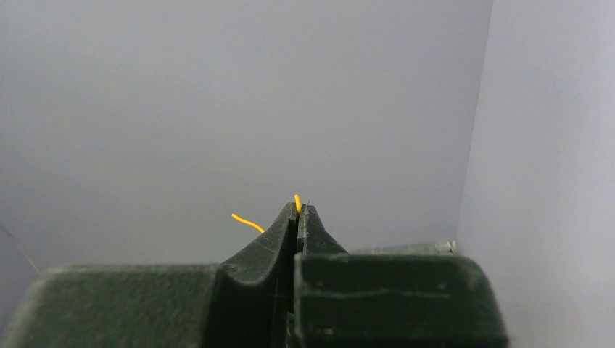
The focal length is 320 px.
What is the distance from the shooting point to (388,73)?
61.5 centimetres

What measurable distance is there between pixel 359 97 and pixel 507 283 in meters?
0.47

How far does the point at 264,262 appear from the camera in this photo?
0.256 ft

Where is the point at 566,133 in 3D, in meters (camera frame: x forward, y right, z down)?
(0.416, 0.339, -0.053)

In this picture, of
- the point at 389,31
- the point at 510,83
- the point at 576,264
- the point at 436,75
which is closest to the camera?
the point at 576,264

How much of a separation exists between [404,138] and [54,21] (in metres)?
0.71

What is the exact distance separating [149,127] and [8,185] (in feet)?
1.35

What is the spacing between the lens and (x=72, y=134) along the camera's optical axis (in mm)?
681

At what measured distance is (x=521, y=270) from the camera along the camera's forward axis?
55.2 centimetres

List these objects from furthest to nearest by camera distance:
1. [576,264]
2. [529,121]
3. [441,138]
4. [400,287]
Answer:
[441,138], [529,121], [576,264], [400,287]

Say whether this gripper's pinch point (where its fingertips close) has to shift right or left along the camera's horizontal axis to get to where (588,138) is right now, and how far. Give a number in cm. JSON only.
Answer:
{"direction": "right", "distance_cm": 34.6}

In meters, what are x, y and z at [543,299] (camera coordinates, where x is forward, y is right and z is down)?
(0.500, 0.371, 0.204)

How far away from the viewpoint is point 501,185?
588 millimetres

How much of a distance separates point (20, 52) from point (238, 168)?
46.1 cm

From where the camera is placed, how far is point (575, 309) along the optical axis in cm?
43.6

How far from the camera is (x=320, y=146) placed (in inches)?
27.57

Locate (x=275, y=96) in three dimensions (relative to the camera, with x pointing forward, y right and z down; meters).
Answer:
(0.639, -0.077, -0.155)

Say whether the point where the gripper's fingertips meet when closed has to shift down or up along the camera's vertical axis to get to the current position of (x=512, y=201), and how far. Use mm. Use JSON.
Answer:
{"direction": "down", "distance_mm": 34}

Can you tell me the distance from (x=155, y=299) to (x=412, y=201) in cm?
79.9

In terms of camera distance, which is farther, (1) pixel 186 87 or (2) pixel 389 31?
(1) pixel 186 87

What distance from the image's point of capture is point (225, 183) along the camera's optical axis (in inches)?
29.53

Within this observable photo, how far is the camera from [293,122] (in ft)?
2.20

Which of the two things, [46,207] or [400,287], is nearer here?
[400,287]

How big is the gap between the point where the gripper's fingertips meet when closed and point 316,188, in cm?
61.1

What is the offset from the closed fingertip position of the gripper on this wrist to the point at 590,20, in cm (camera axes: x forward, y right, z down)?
(21.5, 32.9, -19.6)

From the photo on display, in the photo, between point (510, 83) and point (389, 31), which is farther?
point (389, 31)
